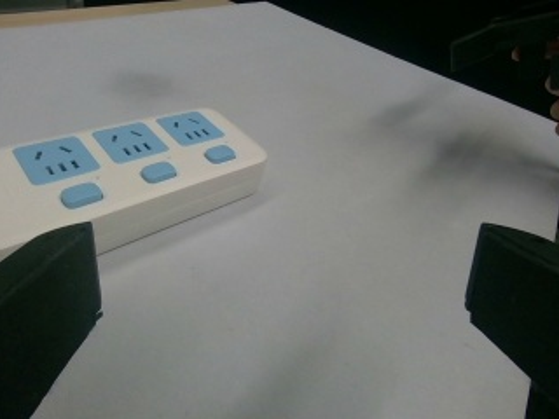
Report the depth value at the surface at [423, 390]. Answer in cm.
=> The depth is 18.3 centimeters.
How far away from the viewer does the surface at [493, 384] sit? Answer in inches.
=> I'd estimate 7.7 inches.
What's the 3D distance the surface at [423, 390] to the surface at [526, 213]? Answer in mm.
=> roughly 214 millimeters
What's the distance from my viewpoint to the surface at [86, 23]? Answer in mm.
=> Depth: 400 millimeters.
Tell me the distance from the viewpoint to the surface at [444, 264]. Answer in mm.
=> Roughly 254 millimeters from the viewpoint.
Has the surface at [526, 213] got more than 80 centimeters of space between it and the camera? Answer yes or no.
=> no
